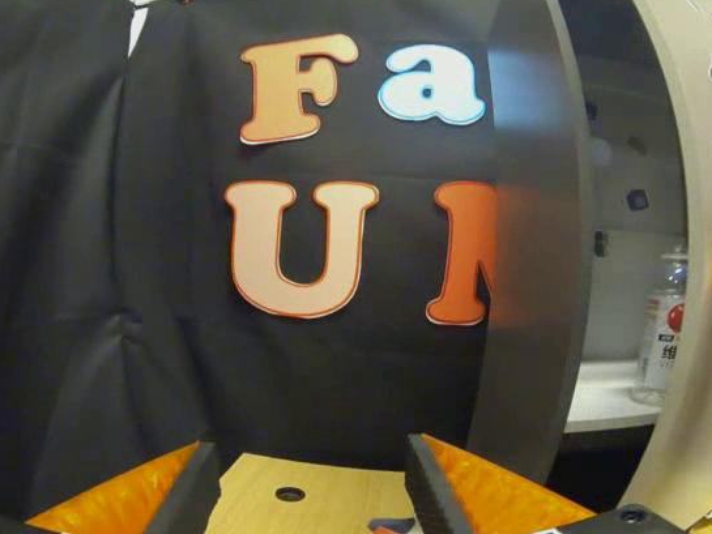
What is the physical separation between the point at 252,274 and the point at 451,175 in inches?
18.32

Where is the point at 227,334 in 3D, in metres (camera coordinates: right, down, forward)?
(-0.274, 0.169, 0.860)

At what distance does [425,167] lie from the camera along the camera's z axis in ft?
2.659

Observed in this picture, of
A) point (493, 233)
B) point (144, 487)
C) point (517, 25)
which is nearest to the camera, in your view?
point (144, 487)

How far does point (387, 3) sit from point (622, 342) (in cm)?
96.7

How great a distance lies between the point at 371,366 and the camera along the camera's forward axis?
813mm

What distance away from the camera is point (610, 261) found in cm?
60.5

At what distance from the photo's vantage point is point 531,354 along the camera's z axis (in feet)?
1.480

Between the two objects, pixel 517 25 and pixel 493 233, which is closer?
pixel 517 25

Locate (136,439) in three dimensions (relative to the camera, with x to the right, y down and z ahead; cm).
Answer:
(-50.7, 47.4, 81.7)

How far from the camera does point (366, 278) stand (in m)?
0.816

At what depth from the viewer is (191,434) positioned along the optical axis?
0.880m

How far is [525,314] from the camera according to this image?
49.4 cm

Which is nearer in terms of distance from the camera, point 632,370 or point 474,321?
point 632,370

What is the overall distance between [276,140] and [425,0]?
557 millimetres

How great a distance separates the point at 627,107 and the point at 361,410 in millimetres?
854

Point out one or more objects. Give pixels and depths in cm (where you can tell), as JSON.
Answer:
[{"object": "clear bottle", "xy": [663, 324]}, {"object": "grey cabinet", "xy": [538, 213], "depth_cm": 46.2}]

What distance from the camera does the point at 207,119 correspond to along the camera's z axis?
2.792 ft
